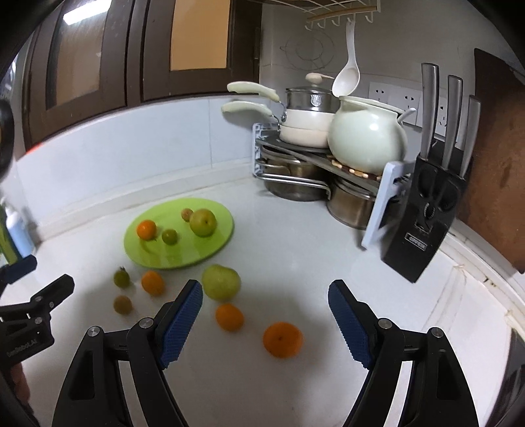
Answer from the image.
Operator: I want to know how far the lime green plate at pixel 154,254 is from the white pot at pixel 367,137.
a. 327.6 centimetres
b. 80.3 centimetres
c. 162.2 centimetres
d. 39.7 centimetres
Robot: d. 39.7 centimetres
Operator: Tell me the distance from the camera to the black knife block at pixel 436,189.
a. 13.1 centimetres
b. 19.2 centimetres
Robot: b. 19.2 centimetres
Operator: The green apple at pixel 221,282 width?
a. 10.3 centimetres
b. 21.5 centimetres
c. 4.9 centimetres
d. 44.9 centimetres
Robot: c. 4.9 centimetres
